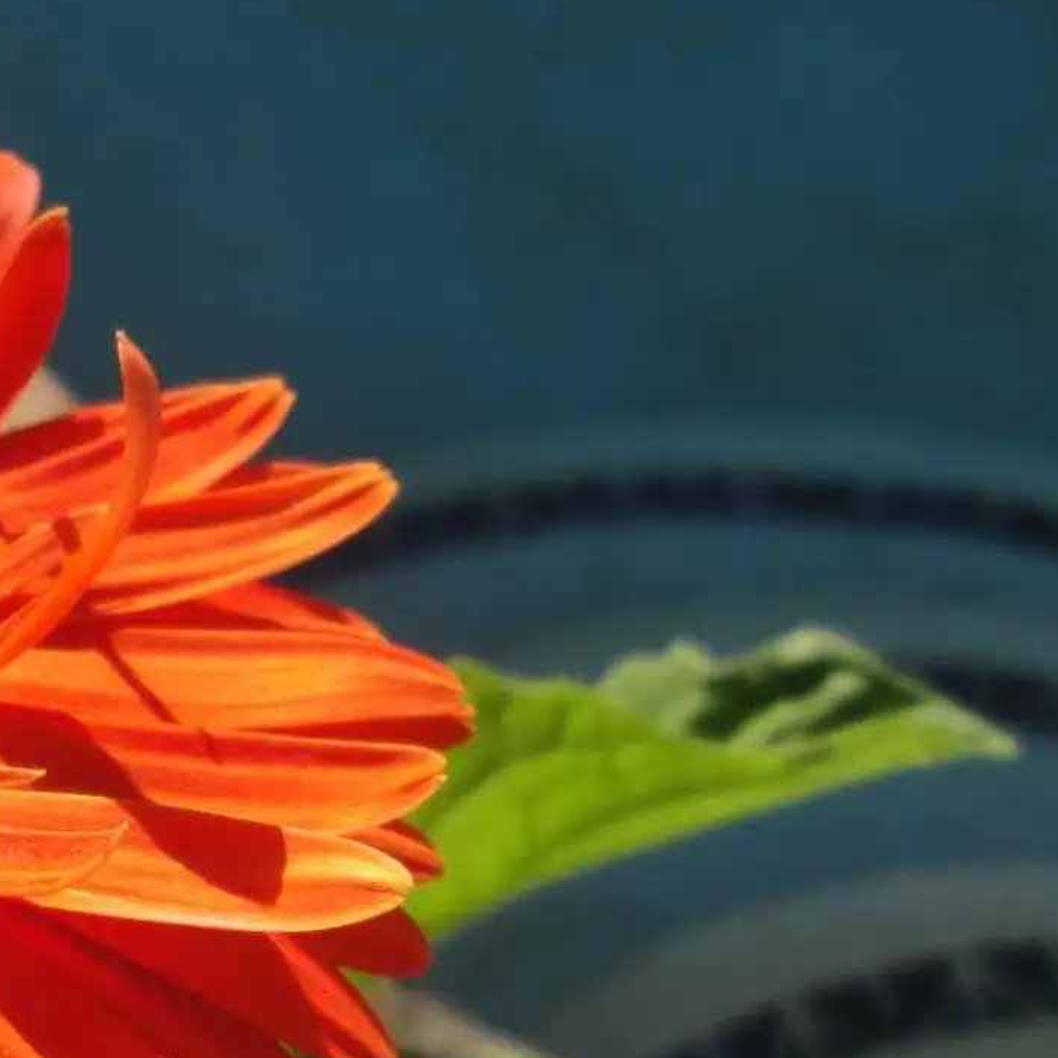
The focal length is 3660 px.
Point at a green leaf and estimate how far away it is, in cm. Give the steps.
Position in the image: (666, 758)
Endpoints: (418, 821), (967, 711)
Span in pixels = √((967 - 418)² + (821 - 711)²) = 560 px
True span ≈ 3.6 cm
Depth = focal length × true span / span in pixels = 3660 × 3.6 / 560 = 23.5 cm
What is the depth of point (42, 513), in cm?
20.5
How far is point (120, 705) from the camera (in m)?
0.194
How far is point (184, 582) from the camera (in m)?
0.194
